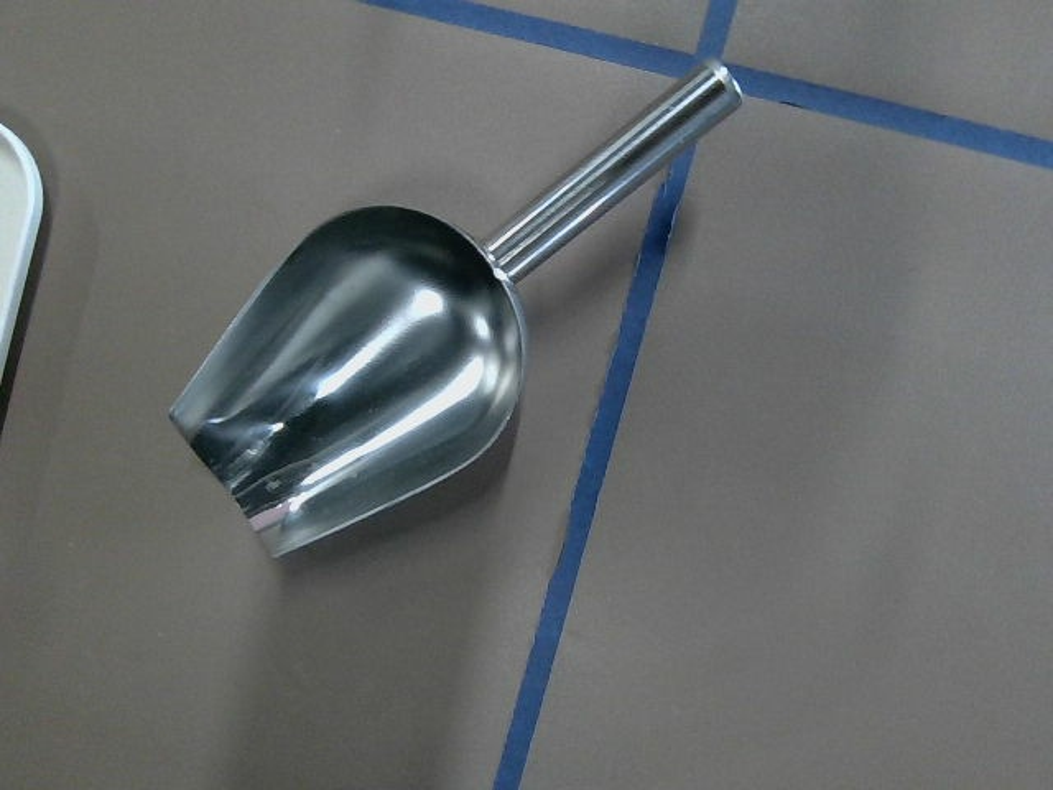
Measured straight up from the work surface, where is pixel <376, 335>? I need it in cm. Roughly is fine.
It's 3 centimeters up.
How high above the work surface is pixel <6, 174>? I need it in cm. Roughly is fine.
Its height is 0 centimeters.
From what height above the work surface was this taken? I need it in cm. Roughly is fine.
The camera is at 30 centimeters.
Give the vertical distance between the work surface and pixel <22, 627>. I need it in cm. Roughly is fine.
It's 0 centimeters up.
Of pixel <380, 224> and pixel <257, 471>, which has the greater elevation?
Pixel <380, 224> is higher.
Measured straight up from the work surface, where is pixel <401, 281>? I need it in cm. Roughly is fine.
Its height is 3 centimeters.
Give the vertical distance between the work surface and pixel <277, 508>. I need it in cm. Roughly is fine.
Its height is 2 centimeters.
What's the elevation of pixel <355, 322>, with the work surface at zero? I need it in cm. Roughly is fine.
It's 3 centimeters up.
